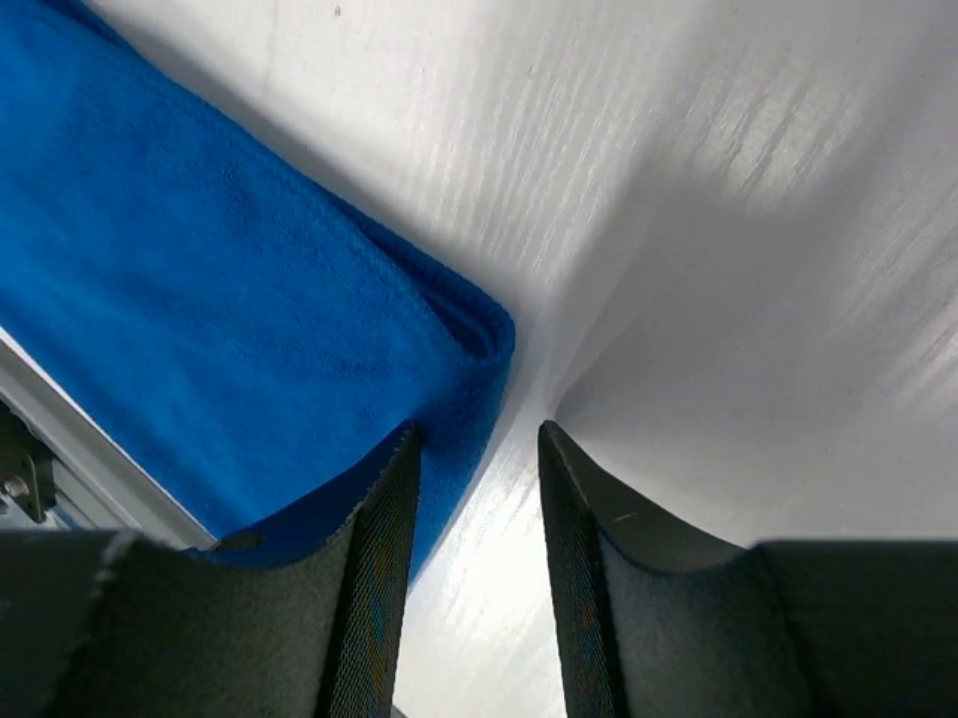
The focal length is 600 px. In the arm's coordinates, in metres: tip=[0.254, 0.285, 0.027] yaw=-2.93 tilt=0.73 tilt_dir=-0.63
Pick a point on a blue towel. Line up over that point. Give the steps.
Blue towel: pixel (244, 329)
Spot straight below the gripper: (495, 411)
Offset right in the image: about -0.090 m
Offset up in the image: about 0.009 m
Image right, in the arm's axes = (cos(yaw), sin(yaw)) = (cos(-2.93), sin(-2.93)) = (-0.978, -0.210)
Image up, in the arm's axes = (-sin(yaw), cos(yaw)) = (0.210, -0.978)
Move = offset right * image right + offset up * image up = -0.090 * (-0.978, -0.210) + 0.009 * (0.210, -0.978) = (0.090, 0.010) m
New position = tip + move = (0.254, 0.285) + (0.090, 0.010) = (0.344, 0.295) m
Length of the move = sqrt(0.090^2 + 0.010^2) = 0.091 m
Lined up to begin with (within 0.02 m)? 0.091 >= 0.02, so no
